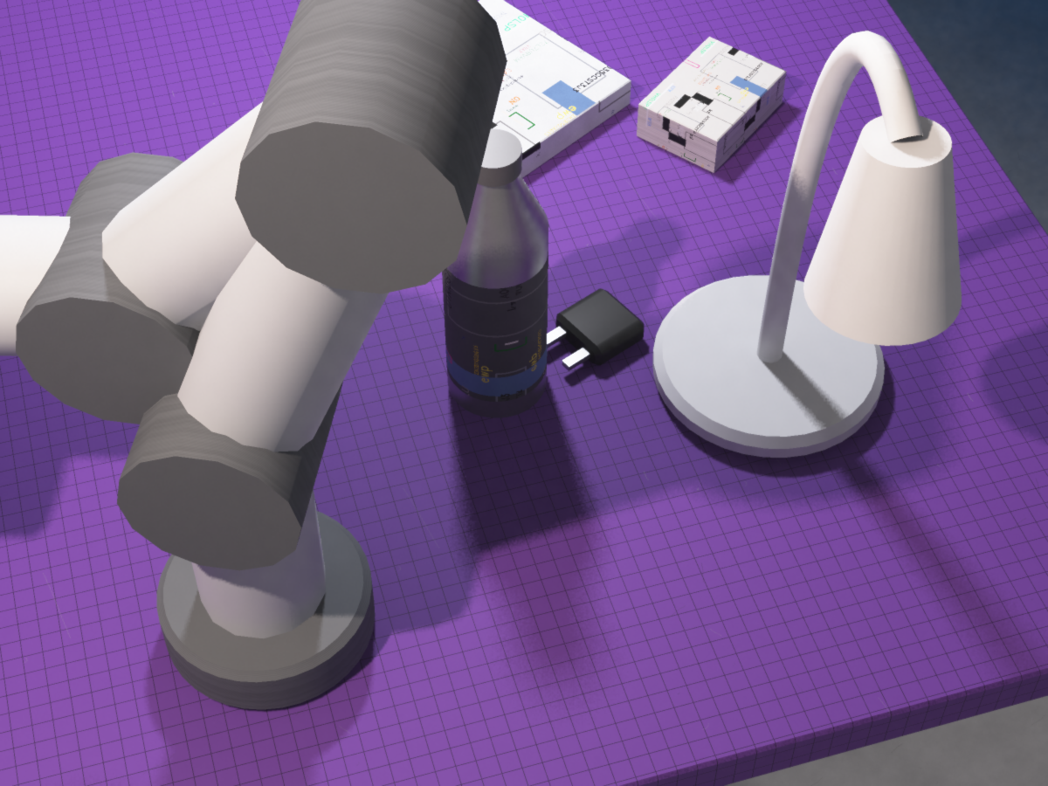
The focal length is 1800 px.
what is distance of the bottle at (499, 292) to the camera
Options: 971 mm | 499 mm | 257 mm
971 mm

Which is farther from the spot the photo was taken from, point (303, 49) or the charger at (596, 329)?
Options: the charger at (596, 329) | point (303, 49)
the charger at (596, 329)

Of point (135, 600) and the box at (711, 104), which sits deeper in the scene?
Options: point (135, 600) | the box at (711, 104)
the box at (711, 104)

